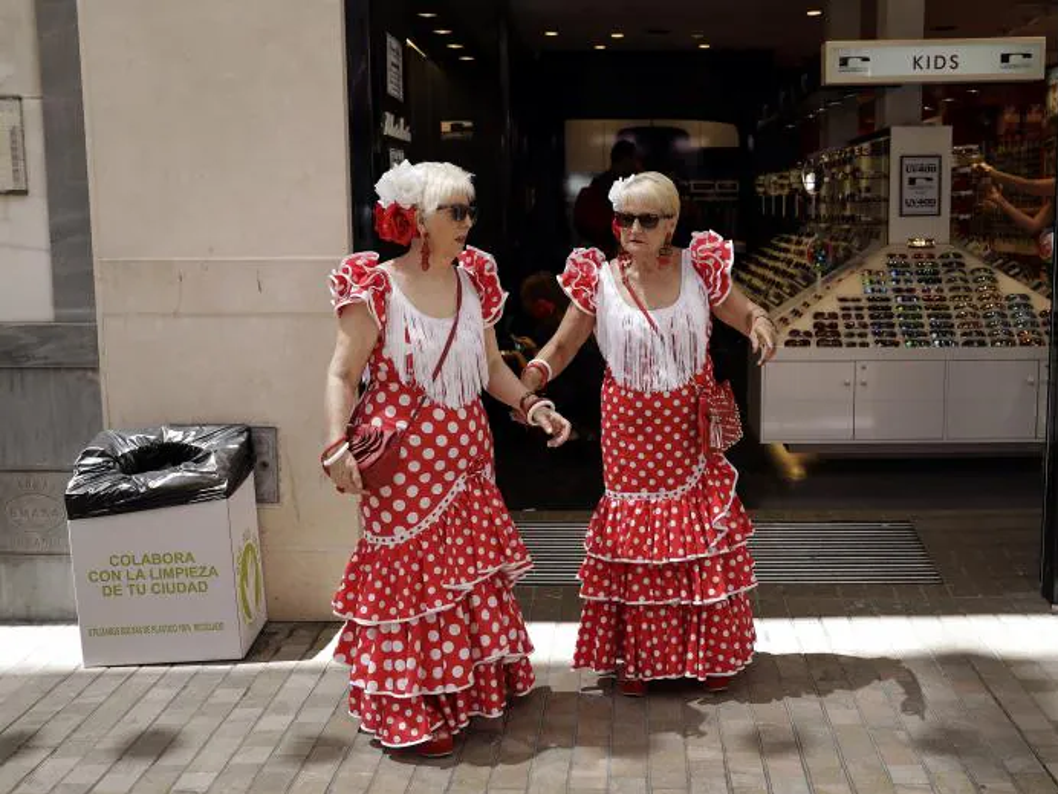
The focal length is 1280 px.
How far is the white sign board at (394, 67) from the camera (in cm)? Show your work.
Endpoints: (394, 36), (394, 98)
Real size ≈ 26.6 cm
Size in the image = 98 - 36 = 62 px
Distance = focal length * real size / size in the image = 1280 * 26.6 / 62 = 549.2 cm
